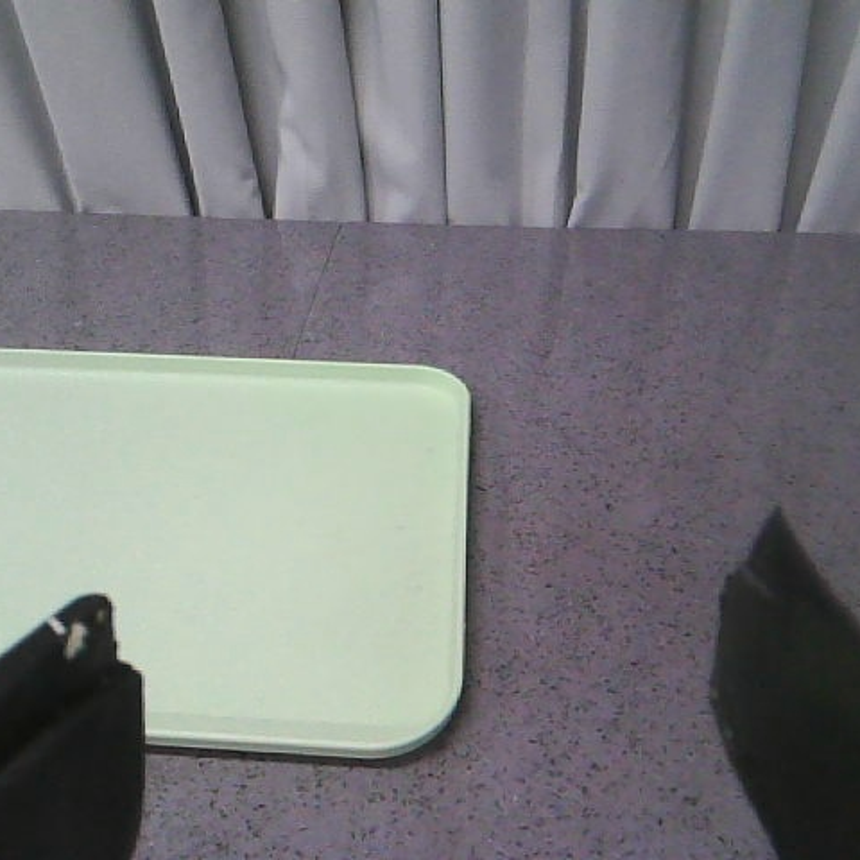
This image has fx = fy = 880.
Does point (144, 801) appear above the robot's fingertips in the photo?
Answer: No.
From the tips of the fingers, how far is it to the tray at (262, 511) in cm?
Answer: About 33 centimetres.
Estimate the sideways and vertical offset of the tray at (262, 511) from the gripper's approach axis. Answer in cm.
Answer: Left: 8 centimetres, then down: 13 centimetres.
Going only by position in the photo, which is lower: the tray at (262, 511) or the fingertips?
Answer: The fingertips.
